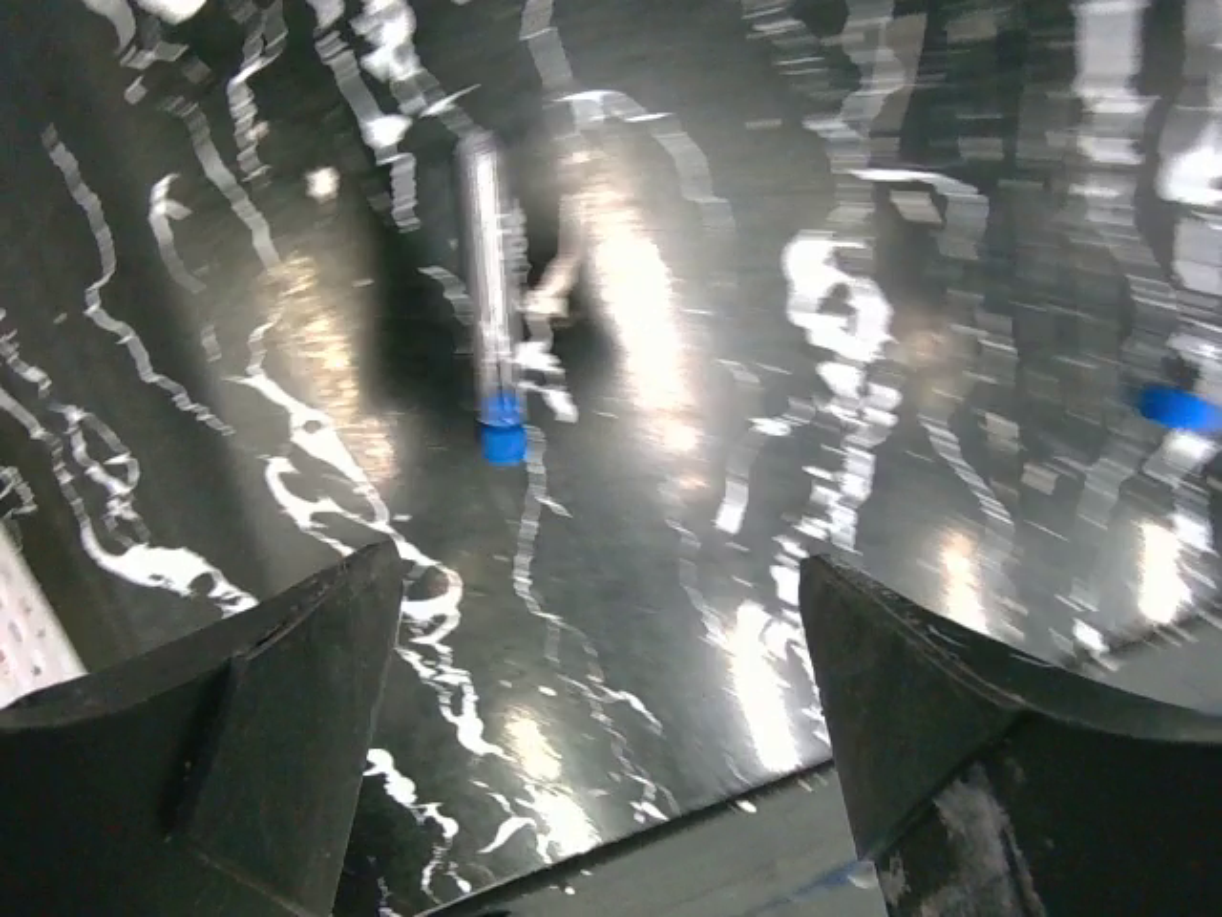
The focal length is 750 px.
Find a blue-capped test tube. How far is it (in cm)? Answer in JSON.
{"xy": [482, 170], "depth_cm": 19.3}
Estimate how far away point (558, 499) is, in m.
0.234
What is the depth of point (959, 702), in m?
0.082
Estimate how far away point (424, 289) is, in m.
0.202
